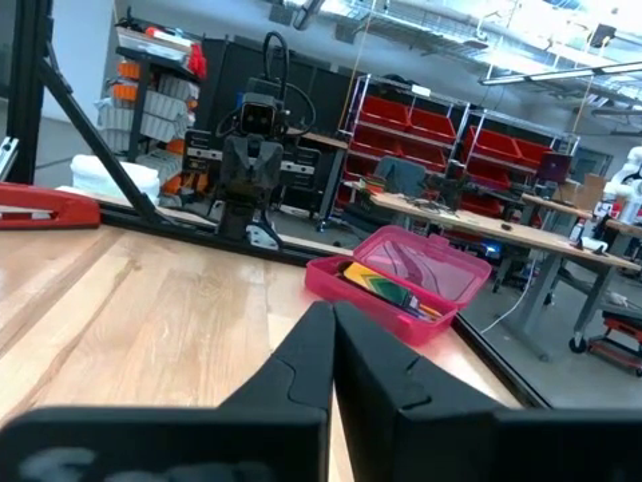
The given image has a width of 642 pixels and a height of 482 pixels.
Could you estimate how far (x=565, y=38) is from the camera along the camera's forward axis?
467.9 cm

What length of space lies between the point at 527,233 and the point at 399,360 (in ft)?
10.446

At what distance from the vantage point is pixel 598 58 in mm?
4741

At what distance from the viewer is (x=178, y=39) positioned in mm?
2613

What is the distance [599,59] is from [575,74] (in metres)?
0.234

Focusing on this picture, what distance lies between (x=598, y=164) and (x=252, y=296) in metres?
5.618

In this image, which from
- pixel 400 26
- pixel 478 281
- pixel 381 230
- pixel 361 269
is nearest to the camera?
pixel 361 269

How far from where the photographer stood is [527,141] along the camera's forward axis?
4.728m

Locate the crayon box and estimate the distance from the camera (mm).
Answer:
(388, 291), 641 mm

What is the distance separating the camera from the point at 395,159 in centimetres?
347.5

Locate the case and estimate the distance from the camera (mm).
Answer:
[455,279], 773 mm

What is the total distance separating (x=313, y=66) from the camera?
4333mm

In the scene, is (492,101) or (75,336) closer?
(75,336)

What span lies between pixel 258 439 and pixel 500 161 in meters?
4.794

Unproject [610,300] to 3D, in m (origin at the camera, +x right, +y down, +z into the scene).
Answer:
(2.120, 0.438, 3.331)

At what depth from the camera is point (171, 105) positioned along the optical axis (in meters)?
2.684

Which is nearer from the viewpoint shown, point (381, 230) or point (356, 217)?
point (381, 230)

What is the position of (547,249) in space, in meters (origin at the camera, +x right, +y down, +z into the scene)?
(1.379, 0.054, 2.751)

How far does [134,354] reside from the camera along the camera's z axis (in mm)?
395
